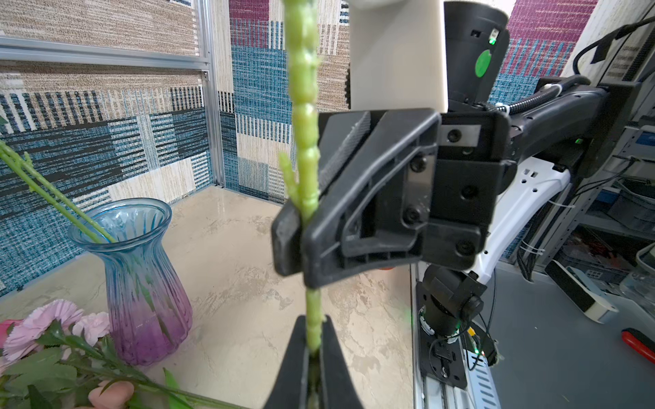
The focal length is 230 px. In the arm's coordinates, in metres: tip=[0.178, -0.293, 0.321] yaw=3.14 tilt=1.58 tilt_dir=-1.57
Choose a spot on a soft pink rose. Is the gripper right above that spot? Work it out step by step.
Soft pink rose: at (94, 322)
Going straight down, the gripper lands at: (317, 327)
Error right in the image ≈ -0.320 m
Error up in the image ≈ 0.173 m
Image right, in the arm's axes = (cos(yaw), sin(yaw)) = (cos(3.14), sin(3.14)) = (-1.000, 0.002)
Image up, in the arm's axes = (-sin(yaw), cos(yaw)) = (-0.002, -1.000)
Move = error right × image right + error up × image up = -0.320 × (-1.000, 0.002) + 0.173 × (-0.002, -1.000) = (0.320, -0.174) m
New position = tip + move = (0.178, -0.293) + (0.320, -0.174) = (0.498, -0.467) m
Length of the move = √(0.320² + (-0.174)²) = 0.364 m
Lined up (within 0.02 m)? 0.364 ≥ 0.02, so no
